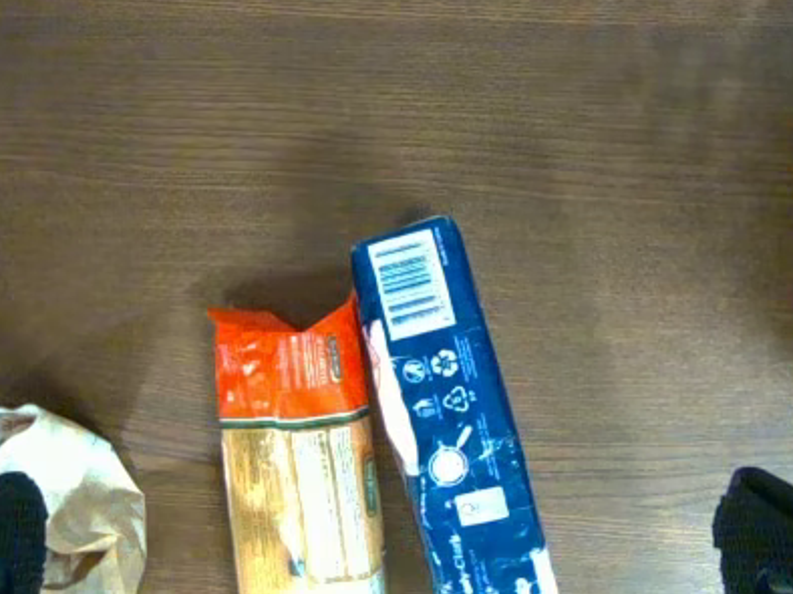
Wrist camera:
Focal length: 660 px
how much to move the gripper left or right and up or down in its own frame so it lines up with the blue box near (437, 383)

right: 17mm, then down: 101mm

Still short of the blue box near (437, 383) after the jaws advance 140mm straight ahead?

yes

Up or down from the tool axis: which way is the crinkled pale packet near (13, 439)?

down

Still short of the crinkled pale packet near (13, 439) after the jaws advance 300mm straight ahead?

no

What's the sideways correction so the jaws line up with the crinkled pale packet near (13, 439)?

left: 197mm

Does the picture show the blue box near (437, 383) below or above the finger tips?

above

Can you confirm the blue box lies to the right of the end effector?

yes

